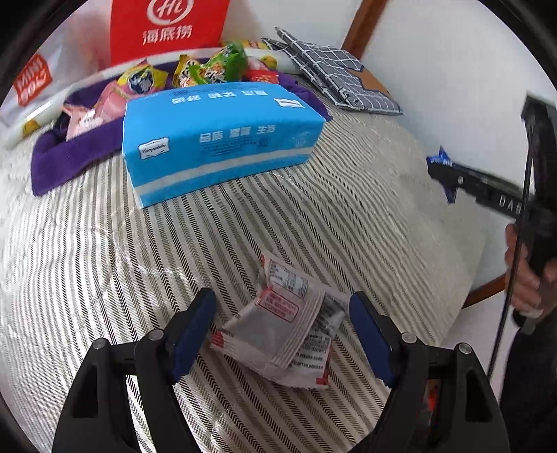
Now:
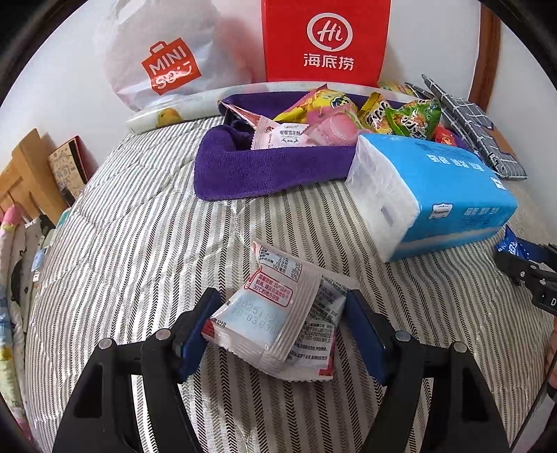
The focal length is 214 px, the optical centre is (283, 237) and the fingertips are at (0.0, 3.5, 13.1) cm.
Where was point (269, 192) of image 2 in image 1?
[72, 176]
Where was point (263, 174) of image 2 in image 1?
[65, 163]
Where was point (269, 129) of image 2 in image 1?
[79, 121]
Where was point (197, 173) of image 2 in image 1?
[31, 176]
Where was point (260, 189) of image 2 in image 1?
[65, 175]
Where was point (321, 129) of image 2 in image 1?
[105, 109]
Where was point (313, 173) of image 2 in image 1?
[100, 149]
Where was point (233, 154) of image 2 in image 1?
[45, 155]
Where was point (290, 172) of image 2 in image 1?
[84, 153]
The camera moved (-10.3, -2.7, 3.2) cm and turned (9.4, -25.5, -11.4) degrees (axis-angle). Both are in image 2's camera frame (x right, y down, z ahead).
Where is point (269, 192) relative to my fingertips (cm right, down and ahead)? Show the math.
Same point in image 1: (72, 176)
Lens distortion: too large to triangulate
Estimated depth ~ 17.3 cm
Right of the camera = (x - centre x) * depth / focal length = (269 - 283) * 17.3 / 214 = -1.1 cm
Down from the camera = (y - centre y) * depth / focal length = (192 - 237) * 17.3 / 214 = -3.6 cm
From the fingertips = (right, down, depth) - fingertips = (-1.1, -3.6, 17.3) - (0.0, 3.5, 13.1) = (-1.1, -7.1, 4.2) cm
If I closed now, would that point be between the fingertips? no
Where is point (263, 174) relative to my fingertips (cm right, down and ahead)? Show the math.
Same point in image 1: (65, 163)
Lens distortion: too large to triangulate
Estimated depth ~ 16.3 cm
Right of the camera = (x - centre x) * depth / focal length = (263 - 283) * 16.3 / 214 = -1.5 cm
Down from the camera = (y - centre y) * depth / focal length = (174 - 237) * 16.3 / 214 = -4.8 cm
From the fingertips = (right, down, depth) - fingertips = (-1.5, -4.8, 16.3) - (0.0, 3.5, 13.1) = (-1.5, -8.3, 3.2) cm
If I closed now, would that point be between the fingertips? no
